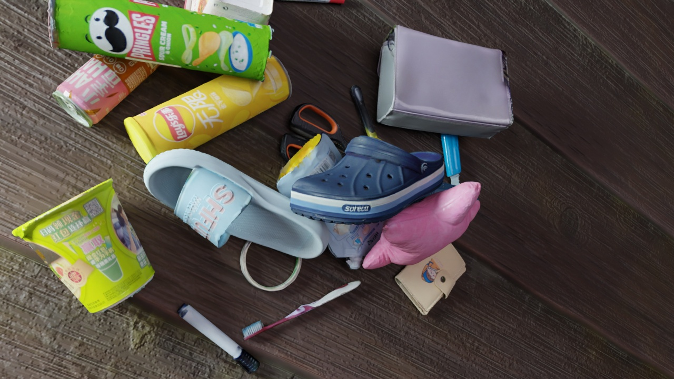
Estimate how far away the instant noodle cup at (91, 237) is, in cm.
54.3
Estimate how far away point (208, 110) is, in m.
0.598
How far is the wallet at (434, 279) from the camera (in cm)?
77.3
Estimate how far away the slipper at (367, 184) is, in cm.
62.0
